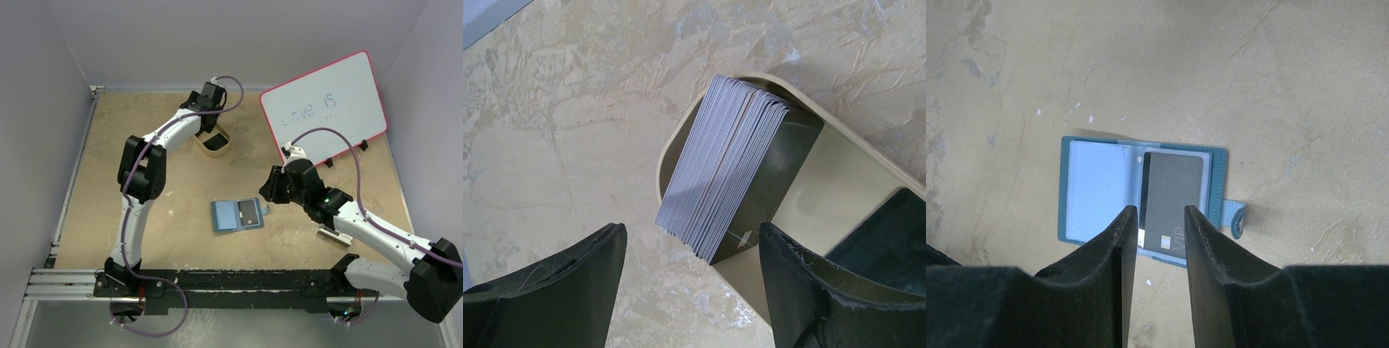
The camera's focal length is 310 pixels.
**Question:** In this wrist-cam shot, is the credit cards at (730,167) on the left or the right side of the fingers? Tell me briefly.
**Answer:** Going by the photo, right.

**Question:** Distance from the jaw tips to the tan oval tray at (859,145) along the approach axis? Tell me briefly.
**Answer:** About 36 millimetres, forward only.

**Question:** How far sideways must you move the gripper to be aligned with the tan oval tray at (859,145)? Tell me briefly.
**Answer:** For the tan oval tray at (859,145): 85 millimetres to the right.

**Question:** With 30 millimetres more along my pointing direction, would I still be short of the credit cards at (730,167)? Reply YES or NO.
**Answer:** NO

